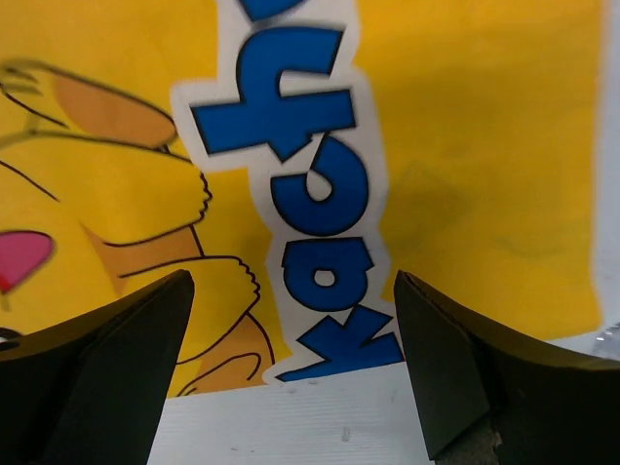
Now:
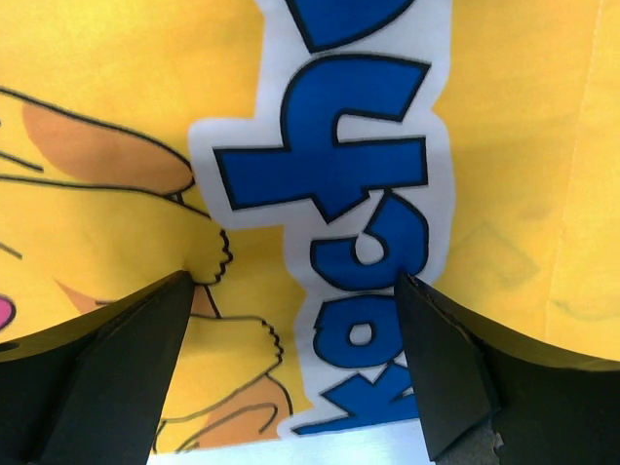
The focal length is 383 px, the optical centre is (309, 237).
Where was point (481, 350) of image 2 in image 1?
on the gripper
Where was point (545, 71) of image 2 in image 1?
out of view
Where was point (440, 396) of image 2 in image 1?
on the gripper
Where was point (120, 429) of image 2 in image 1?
on the gripper
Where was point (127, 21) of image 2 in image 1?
out of view
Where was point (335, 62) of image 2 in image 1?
moved
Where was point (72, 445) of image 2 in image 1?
on the gripper
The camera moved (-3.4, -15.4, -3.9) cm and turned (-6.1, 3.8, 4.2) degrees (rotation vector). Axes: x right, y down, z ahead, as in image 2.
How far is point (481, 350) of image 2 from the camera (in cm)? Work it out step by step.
In image 1: it moves with the camera, so can't triangulate
Estimated depth ≈ 7.8 cm
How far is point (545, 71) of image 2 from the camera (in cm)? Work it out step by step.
In image 1: out of view, so can't triangulate
Estimated depth ≈ 11.1 cm
